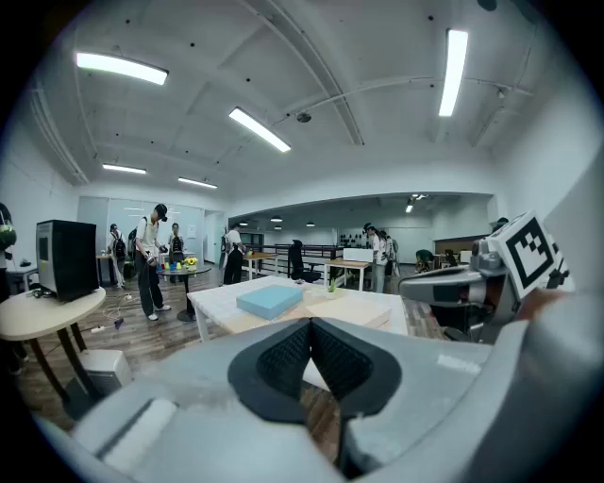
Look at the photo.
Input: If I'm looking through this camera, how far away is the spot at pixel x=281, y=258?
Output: 530.0 centimeters
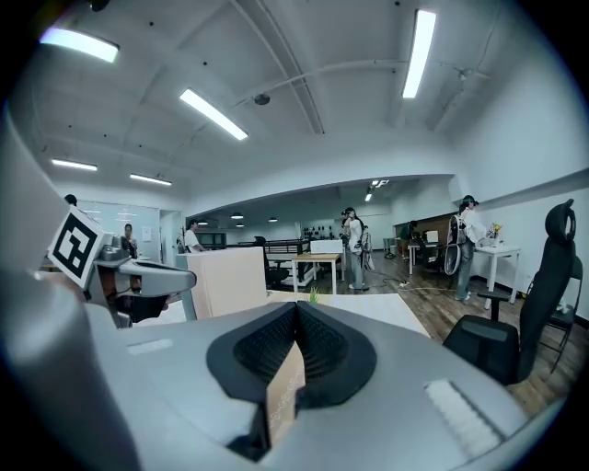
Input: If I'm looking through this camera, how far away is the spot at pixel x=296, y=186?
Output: 289.8 centimeters
